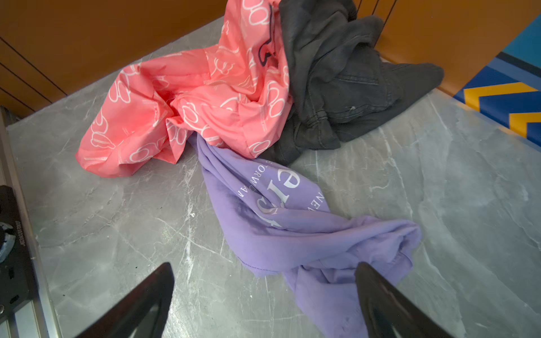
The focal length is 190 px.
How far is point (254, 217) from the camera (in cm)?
23.2
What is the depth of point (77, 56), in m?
0.443
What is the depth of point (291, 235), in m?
0.216
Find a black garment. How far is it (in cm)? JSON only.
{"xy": [350, 90], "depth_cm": 29.1}
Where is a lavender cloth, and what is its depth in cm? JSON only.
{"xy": [284, 234], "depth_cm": 21.7}
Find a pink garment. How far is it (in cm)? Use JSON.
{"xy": [217, 90], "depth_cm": 21.8}
